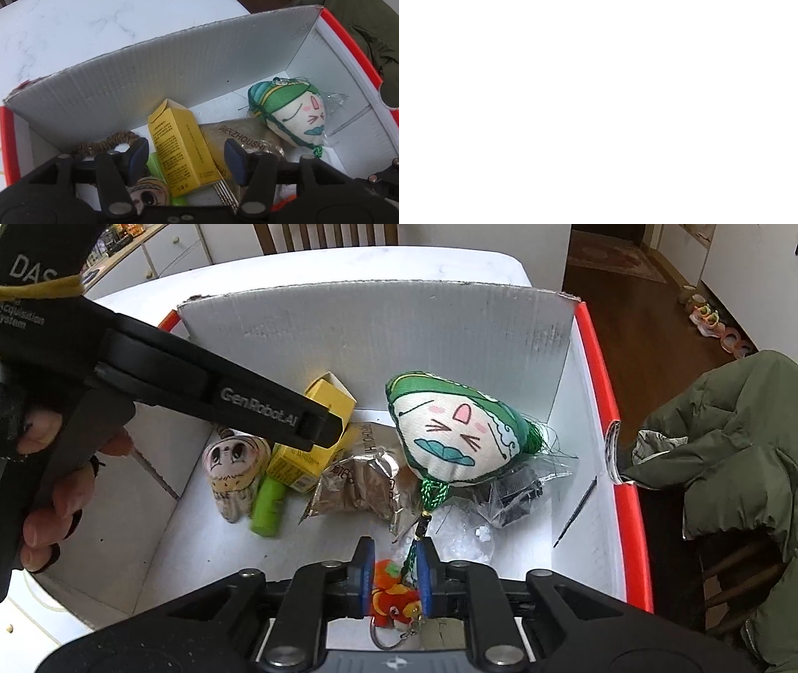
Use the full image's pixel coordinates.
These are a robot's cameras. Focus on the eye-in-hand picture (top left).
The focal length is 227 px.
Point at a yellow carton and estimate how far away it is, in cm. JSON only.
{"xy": [184, 147], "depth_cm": 17.3}
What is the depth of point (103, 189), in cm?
7.0
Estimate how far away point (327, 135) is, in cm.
22.5
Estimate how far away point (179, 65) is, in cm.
16.8
